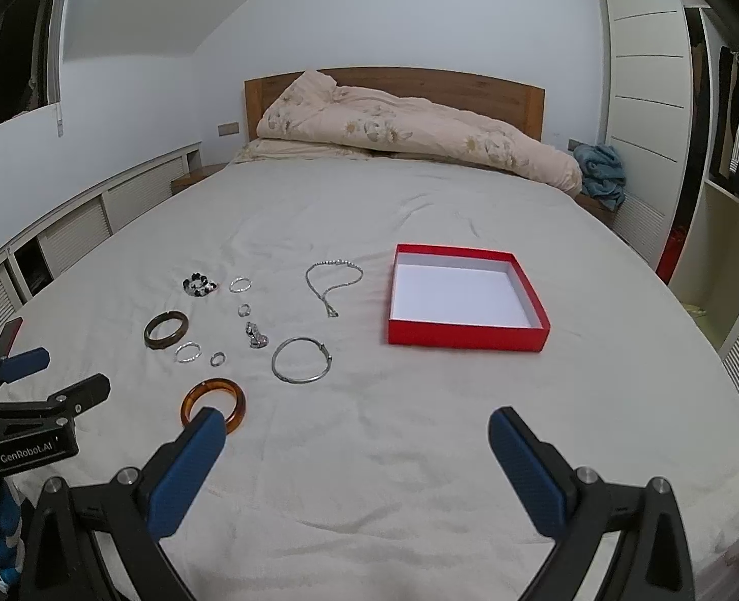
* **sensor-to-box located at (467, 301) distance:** 17.5 inches
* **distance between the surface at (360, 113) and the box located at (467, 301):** 52.5 inches
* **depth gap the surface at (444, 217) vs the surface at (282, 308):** 12.2 inches
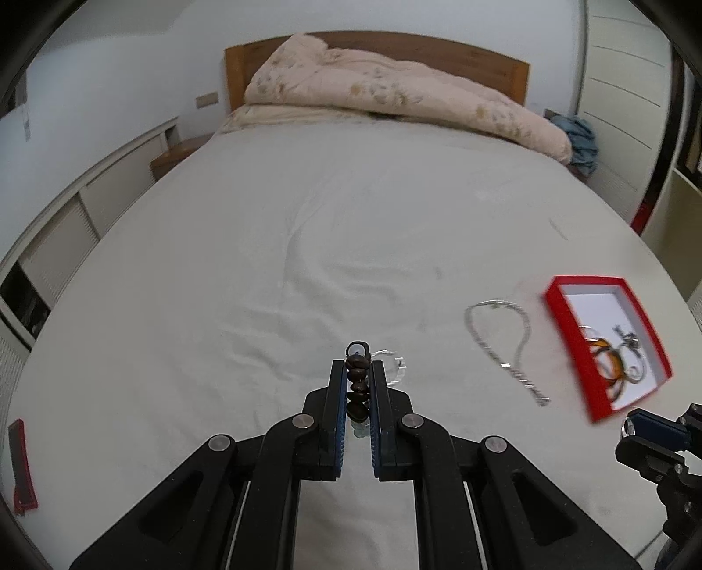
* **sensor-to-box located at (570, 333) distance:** 10.4 inches
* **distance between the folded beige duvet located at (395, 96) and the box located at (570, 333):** 43.9 inches
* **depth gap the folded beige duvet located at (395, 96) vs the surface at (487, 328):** 24.3 inches
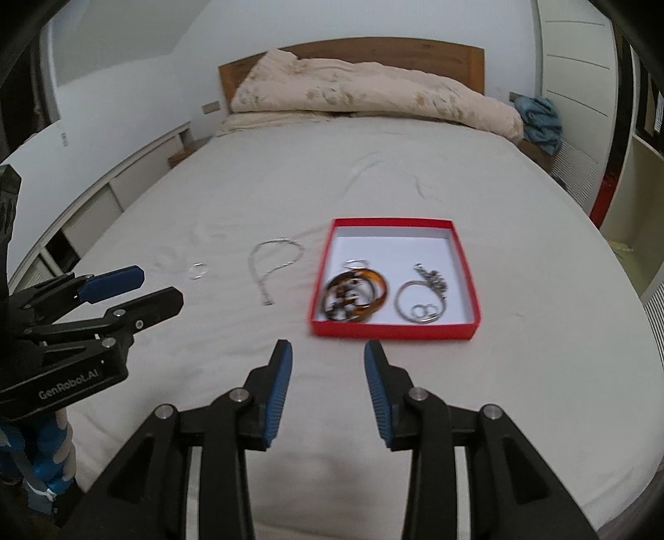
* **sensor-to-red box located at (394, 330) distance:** 11.1 inches
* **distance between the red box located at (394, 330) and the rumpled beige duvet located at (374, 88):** 49.4 inches
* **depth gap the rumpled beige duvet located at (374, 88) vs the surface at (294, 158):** 9.2 inches
